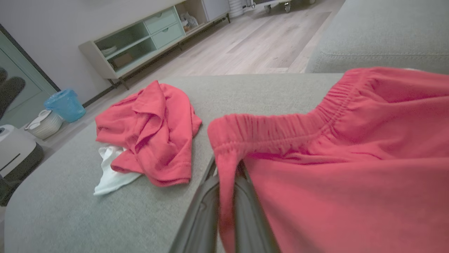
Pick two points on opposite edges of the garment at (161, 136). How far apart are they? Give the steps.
Real size ≈ 12.5 cm
Edges: (111, 165), (197, 116)
Apparent size = √((197 − 111)² + (165 − 116)²) = 99 px
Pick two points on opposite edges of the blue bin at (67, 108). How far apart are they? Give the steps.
Real size ≈ 28.9 cm
Edges: (54, 93), (77, 119)
Apparent size = √((77 − 54)² + (119 − 93)²) = 35 px
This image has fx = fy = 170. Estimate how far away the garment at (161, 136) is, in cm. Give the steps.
Distance from the camera = focal length × real size ÷ apparent size = 170 × 12.5 ÷ 99 = 21.5 cm
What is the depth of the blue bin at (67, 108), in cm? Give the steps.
Distance from the camera = focal length × real size ÷ apparent size = 170 × 28.9 ÷ 35 = 140.4 cm
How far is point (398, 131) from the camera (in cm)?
11.8
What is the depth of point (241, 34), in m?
1.911
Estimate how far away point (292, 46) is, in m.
1.291
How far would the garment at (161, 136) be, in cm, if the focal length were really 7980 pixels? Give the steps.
Distance from the camera = focal length × real size ÷ apparent size = 7980 × 12.5 ÷ 99 = 1007.6 cm
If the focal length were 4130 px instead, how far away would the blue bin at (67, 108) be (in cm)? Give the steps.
Distance from the camera = focal length × real size ÷ apparent size = 4130 × 28.9 ÷ 35 = 3410.2 cm
